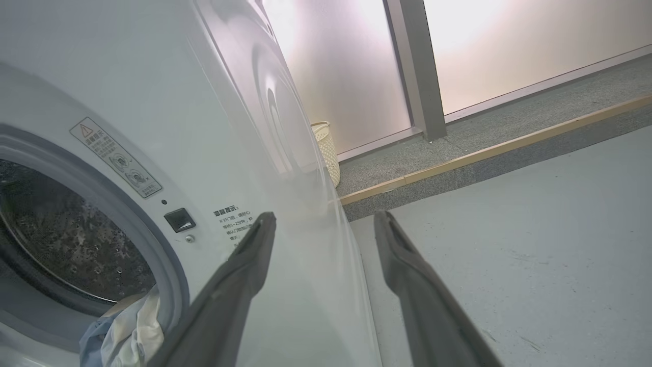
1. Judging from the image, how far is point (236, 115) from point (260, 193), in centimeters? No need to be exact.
7 cm
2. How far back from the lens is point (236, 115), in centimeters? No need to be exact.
20 cm
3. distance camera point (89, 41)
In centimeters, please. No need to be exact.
16 cm
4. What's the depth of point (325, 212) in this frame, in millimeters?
443 mm
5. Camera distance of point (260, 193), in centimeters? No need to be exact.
21 cm
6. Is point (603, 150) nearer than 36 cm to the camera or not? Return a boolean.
False
